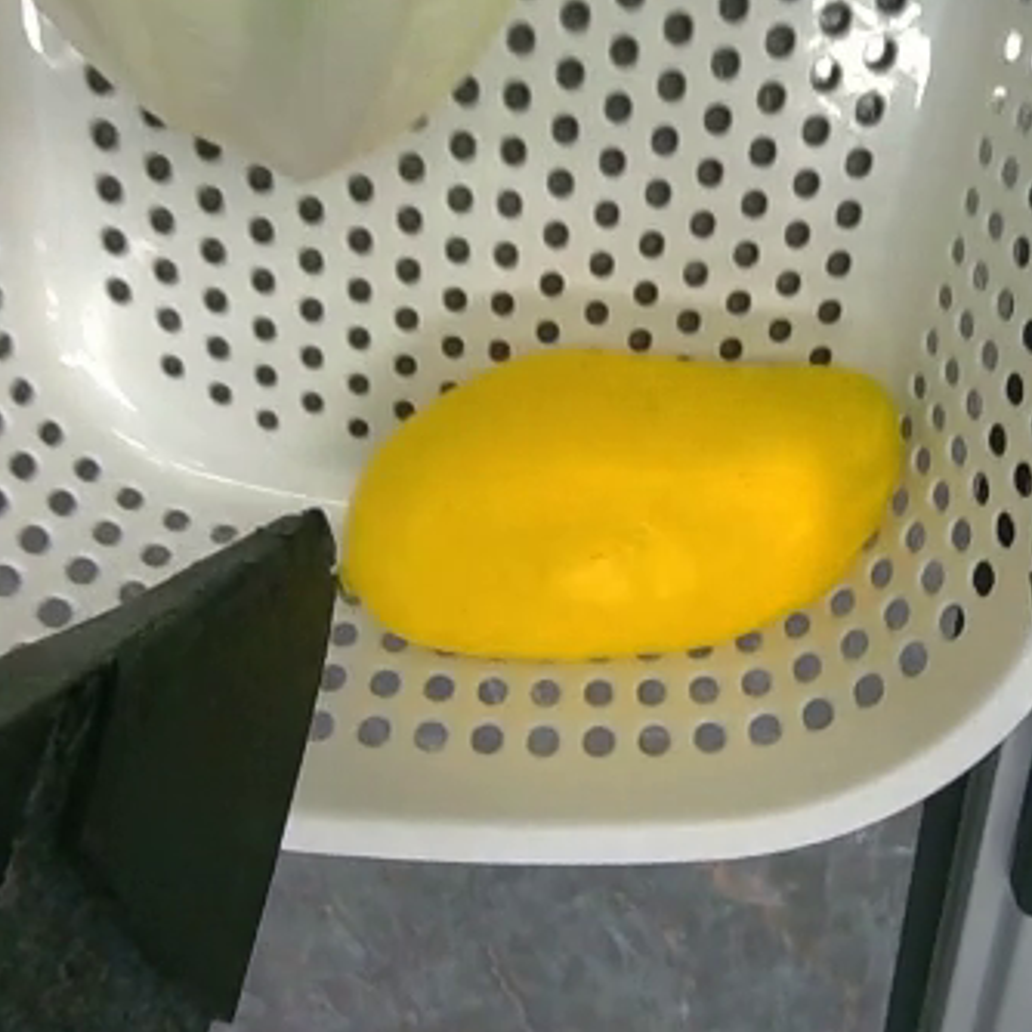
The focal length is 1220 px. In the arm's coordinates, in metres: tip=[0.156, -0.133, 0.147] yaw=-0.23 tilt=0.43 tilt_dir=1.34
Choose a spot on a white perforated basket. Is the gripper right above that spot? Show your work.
White perforated basket: at (894, 63)
Going straight down, the gripper lands at: (685, 208)
Offset right in the image ≈ 0.044 m
Offset up in the image ≈ 0.031 m
Image right, in the arm's axes = (cos(yaw), sin(yaw)) = (cos(-0.23), sin(-0.23)) = (0.974, -0.228)
Image up, in the arm's axes = (-sin(yaw), cos(yaw)) = (0.228, 0.974)
Move = offset right × image right + offset up × image up = 0.044 × (0.974, -0.228) + 0.031 × (0.228, 0.974) = (0.050, 0.020) m
Goal = tip + move = (0.156, -0.133) + (0.050, 0.020) = (0.206, -0.113) m
Length of the move = √(0.050² + 0.020²) = 0.054 m
Lined up (within 0.02 m)? 0.054 ≥ 0.02, so no
